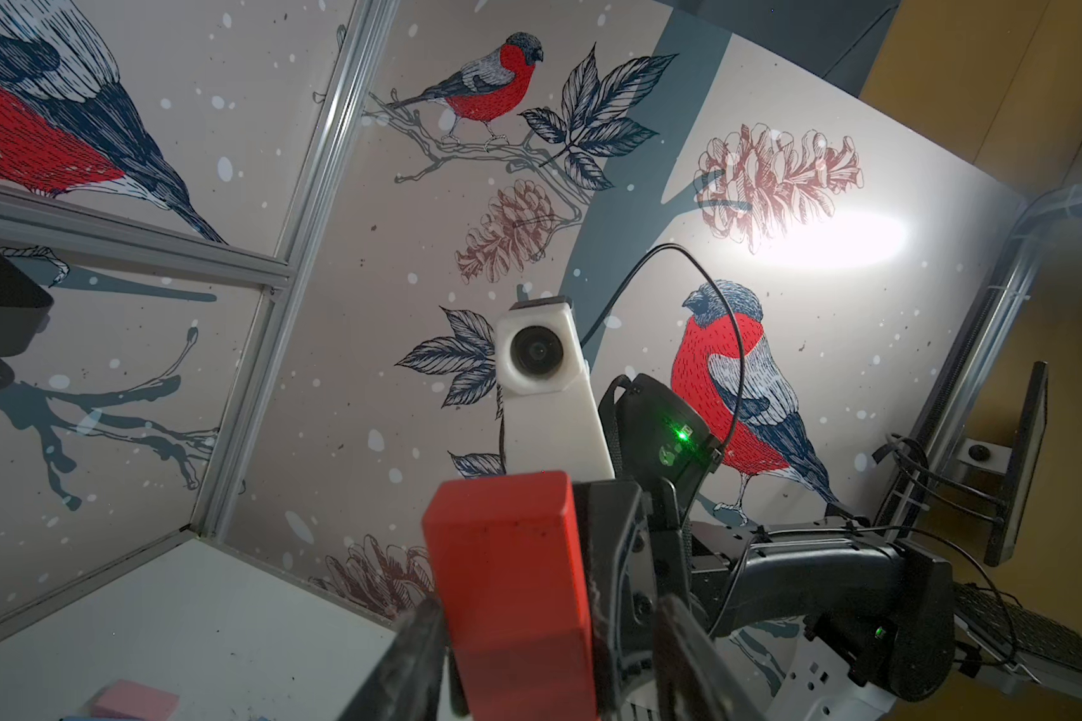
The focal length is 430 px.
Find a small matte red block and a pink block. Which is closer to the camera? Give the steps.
Small matte red block: at (501, 534), depth ≈ 8.4 cm
Pink block: at (129, 701), depth ≈ 42.0 cm
Compare the depths: 8.4 < 42.0
Answer: small matte red block
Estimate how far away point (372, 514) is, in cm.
70.6
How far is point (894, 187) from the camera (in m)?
0.607
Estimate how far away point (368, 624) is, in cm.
64.5
